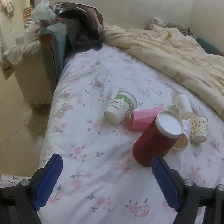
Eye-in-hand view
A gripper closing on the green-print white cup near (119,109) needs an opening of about 5.8 centimeters.
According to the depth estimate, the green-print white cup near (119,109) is 33.1 centimeters from the camera.
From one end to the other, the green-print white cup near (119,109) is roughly 9.8 centimeters.
